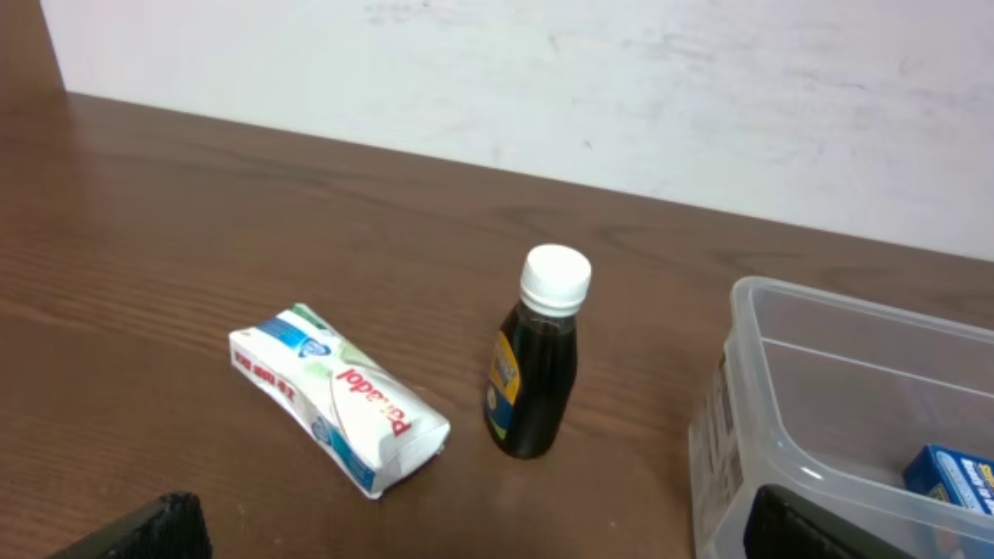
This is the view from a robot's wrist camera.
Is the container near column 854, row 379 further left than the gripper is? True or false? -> false
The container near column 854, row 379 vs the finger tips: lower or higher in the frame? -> higher
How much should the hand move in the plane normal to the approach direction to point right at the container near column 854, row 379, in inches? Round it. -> 8 inches right and 3 inches down
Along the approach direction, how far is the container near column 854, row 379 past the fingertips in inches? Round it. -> 7 inches
